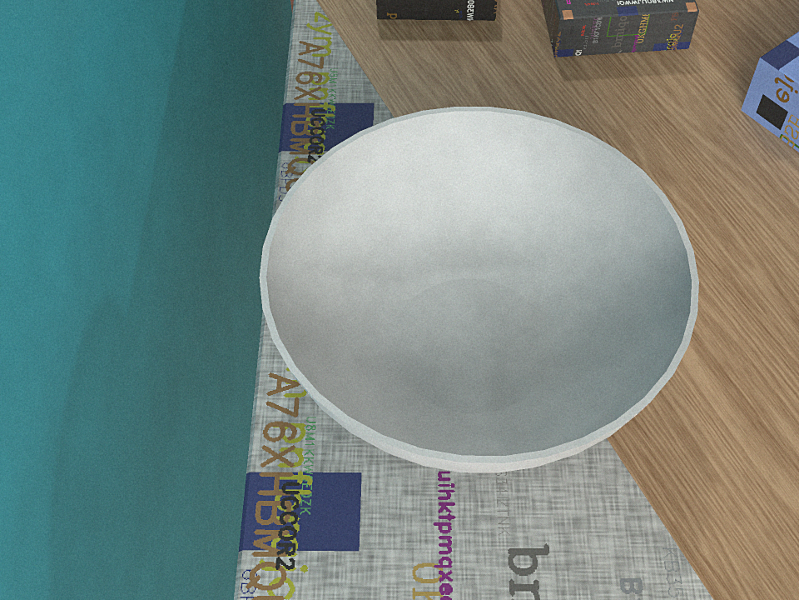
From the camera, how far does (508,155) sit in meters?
0.52

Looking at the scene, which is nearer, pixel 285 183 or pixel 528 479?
pixel 528 479

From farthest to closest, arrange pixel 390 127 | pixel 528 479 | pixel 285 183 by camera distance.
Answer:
pixel 285 183
pixel 390 127
pixel 528 479

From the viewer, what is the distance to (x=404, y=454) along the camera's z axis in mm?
411

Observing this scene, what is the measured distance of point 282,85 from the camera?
4.281 feet

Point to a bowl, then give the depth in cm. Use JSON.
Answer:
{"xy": [478, 287], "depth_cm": 52.3}

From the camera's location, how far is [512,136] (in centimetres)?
51.0

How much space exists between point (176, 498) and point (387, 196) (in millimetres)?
317

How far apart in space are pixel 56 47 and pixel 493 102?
0.791ft

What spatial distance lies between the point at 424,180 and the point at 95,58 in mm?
181

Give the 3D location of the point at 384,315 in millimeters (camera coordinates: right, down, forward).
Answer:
(-7, 7, 513)

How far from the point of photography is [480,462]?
15.76 inches

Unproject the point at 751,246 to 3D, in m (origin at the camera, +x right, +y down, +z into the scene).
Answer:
(0.181, -0.027, 0.541)

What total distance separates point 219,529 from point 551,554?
49.7cm

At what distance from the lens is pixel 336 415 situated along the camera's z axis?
0.41 m

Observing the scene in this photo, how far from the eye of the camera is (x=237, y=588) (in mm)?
444

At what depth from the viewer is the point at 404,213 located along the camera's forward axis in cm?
52.4

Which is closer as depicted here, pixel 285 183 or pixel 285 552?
pixel 285 552
